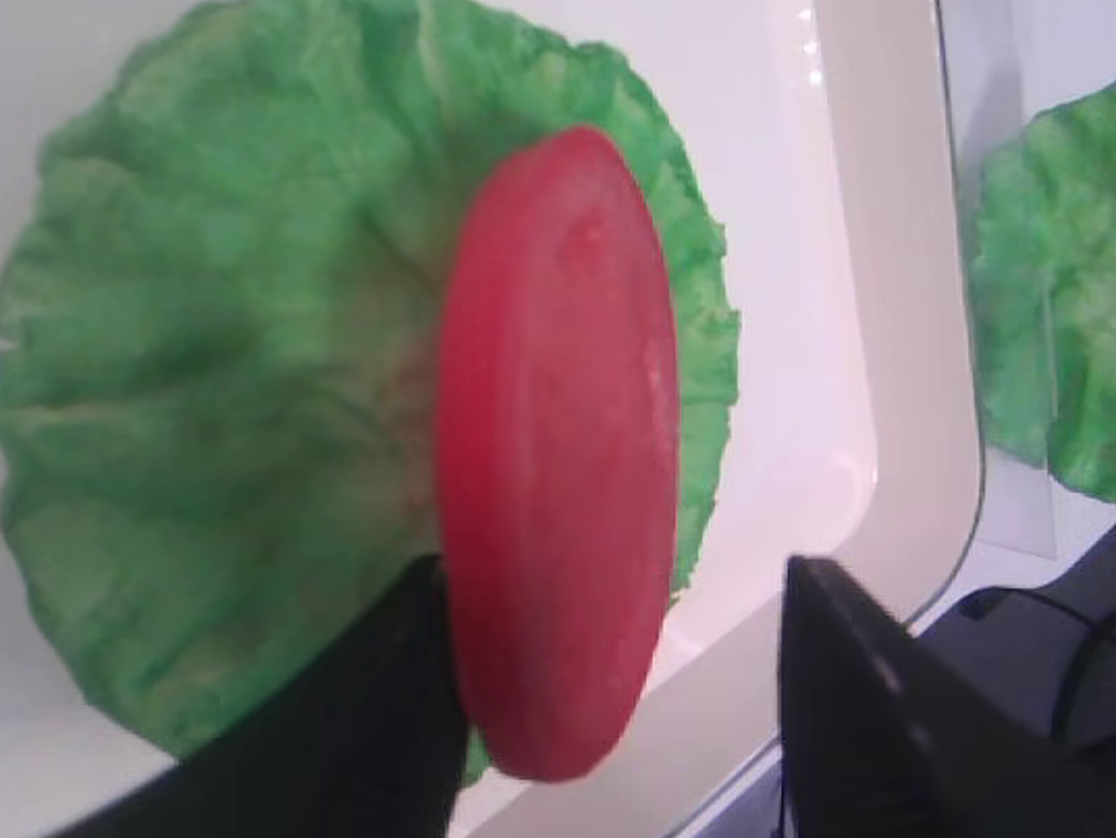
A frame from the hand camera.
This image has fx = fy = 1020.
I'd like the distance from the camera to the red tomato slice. About 0.119 m.
